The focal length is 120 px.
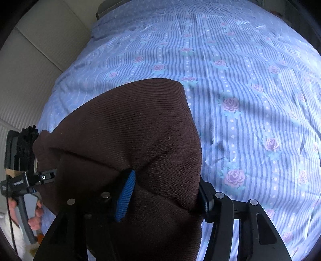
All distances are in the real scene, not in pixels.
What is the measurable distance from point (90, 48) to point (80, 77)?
0.511 m

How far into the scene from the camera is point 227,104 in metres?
0.131

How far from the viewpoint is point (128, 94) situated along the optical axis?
107 millimetres

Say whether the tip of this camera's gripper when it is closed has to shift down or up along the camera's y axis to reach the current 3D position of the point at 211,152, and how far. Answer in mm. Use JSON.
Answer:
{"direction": "up", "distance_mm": 21}

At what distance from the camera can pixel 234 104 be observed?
0.128 meters

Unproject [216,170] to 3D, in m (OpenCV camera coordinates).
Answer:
(0.054, 0.034, 0.114)

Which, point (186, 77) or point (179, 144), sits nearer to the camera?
point (179, 144)

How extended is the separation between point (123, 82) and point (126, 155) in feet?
0.510

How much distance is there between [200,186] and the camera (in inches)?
3.57

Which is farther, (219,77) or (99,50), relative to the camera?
(99,50)

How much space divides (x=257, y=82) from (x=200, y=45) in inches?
5.06

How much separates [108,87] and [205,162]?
218 mm

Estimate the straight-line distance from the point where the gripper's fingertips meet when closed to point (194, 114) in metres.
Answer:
0.074

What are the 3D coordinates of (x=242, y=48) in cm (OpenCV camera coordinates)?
(15.0, -16.6, 14.9)

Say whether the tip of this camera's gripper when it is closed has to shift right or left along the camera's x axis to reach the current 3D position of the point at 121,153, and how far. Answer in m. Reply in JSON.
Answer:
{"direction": "left", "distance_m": 0.038}

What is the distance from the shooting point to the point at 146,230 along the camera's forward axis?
0.075 m

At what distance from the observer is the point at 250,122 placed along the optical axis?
4.56 inches

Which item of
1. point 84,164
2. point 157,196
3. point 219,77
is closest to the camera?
point 157,196

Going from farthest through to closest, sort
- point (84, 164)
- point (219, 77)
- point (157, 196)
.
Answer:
point (219, 77) → point (84, 164) → point (157, 196)

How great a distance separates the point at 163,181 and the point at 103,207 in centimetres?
4.9

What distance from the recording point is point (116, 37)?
13.67 inches

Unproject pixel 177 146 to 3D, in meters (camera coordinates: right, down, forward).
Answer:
(0.013, 0.007, 0.101)

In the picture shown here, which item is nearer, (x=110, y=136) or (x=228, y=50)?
(x=110, y=136)

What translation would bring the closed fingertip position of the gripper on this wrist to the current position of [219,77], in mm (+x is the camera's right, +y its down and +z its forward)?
(79, -121, 17)

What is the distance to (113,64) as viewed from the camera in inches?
9.65

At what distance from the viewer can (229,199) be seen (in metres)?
0.068

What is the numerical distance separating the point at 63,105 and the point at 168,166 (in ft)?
1.333
